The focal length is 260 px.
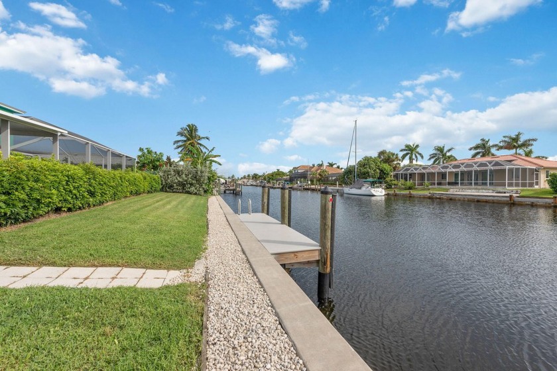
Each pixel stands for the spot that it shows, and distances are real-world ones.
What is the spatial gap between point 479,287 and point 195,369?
8122 millimetres

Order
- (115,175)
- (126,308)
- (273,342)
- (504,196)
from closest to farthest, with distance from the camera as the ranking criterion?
(273,342) < (126,308) < (115,175) < (504,196)

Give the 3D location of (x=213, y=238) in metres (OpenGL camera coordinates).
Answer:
(-2.09, -1.71, -8.45)

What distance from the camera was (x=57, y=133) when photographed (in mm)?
12828

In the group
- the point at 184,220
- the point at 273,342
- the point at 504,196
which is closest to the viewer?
the point at 273,342

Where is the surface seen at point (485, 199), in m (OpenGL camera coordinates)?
(22.20, -1.53, -28.36)

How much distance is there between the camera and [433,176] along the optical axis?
51.8m

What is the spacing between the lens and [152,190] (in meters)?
25.4

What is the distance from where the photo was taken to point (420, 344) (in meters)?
4.91

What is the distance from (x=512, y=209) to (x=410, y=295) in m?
23.8

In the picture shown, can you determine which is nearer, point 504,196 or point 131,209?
point 131,209

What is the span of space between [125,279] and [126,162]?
26.7 meters

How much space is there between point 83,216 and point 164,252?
5.37 metres

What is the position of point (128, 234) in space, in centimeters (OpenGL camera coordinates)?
(-424, -138, -749)

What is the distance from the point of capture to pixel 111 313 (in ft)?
11.3

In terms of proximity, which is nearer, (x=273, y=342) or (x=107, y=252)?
(x=273, y=342)

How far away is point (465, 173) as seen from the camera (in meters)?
43.9

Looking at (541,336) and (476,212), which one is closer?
(541,336)

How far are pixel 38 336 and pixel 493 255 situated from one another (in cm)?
1338

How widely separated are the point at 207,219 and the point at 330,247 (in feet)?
23.8

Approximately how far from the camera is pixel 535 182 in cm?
3675

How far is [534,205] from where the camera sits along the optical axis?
79.4ft

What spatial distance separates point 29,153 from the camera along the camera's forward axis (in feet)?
48.5
